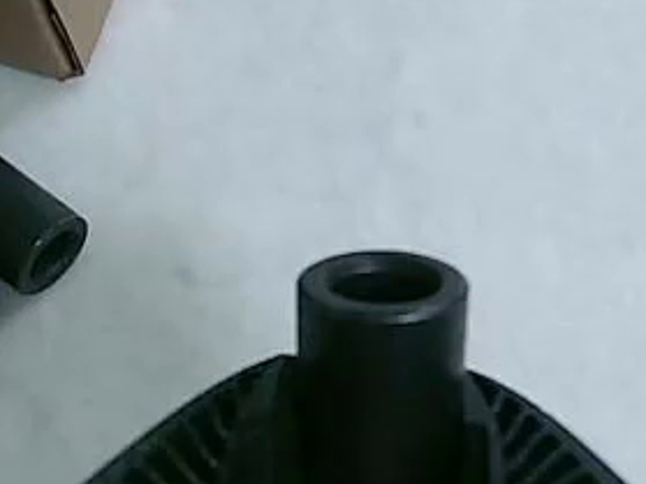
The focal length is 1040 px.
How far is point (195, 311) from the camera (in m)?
0.205
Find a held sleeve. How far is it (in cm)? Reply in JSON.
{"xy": [383, 327], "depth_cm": 11.9}
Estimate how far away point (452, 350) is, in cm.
12.4
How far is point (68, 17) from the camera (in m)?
0.206
